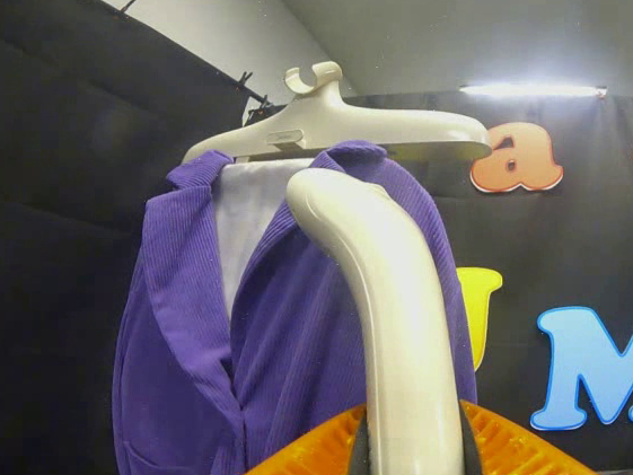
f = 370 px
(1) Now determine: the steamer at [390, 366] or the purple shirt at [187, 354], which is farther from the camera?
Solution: the purple shirt
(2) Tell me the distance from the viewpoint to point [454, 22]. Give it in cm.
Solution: ~190.6cm
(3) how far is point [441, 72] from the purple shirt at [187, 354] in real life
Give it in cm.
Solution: ~292.1cm
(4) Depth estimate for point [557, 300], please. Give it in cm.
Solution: ~60.3cm
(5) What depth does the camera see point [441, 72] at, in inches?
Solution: ~98.6in
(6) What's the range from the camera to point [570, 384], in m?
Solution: ~0.518m
